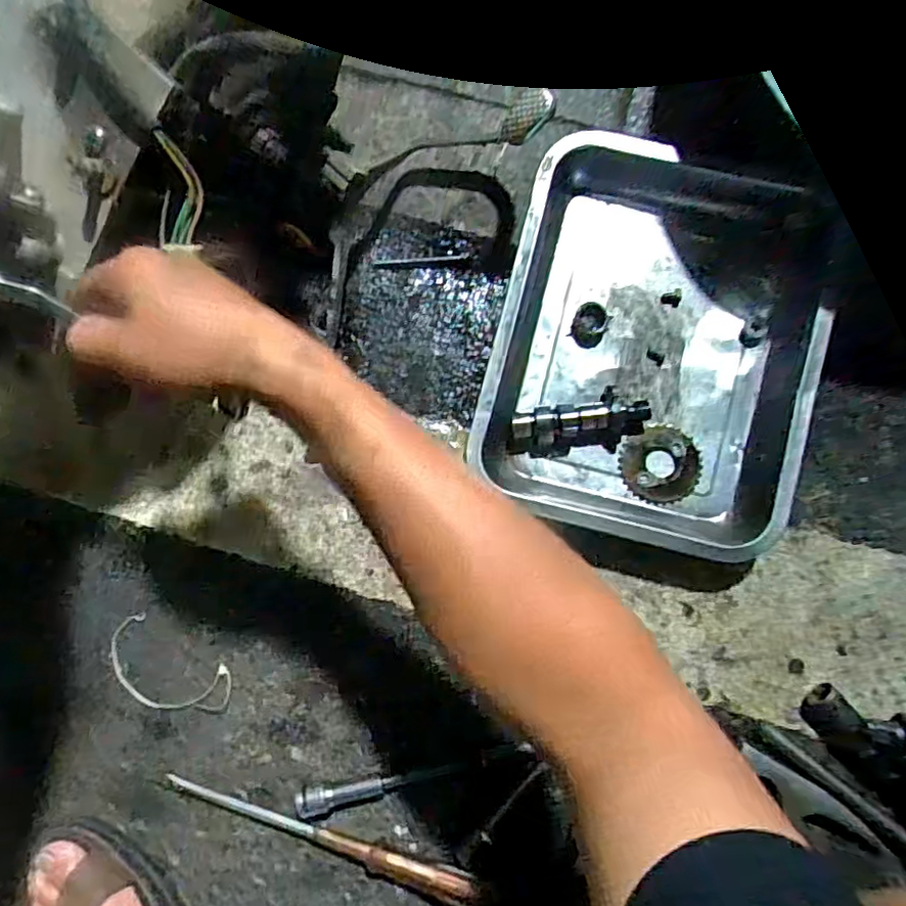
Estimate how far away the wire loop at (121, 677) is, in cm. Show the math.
Endpoints: (110, 638), (225, 711)
Real size ≈ 11.7 cm
Size in the image = sqrt((225 - 110)^2 + (711 - 638)^2) = 136 px
Focal length ≈ 650 px
Distance = focal length * real size / size in the image = 650 * 11.7 / 136 = 55.9 cm
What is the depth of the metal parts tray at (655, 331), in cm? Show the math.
Endpoints: (706, 168), (614, 537)
Real size ≈ 30.5 cm
Size in the image = sqrt((706 - 614)^2 + (537 - 168)^2) = 380 px
Distance = focal length * real size / size in the image = 650 * 30.5 / 380 = 52.2 cm
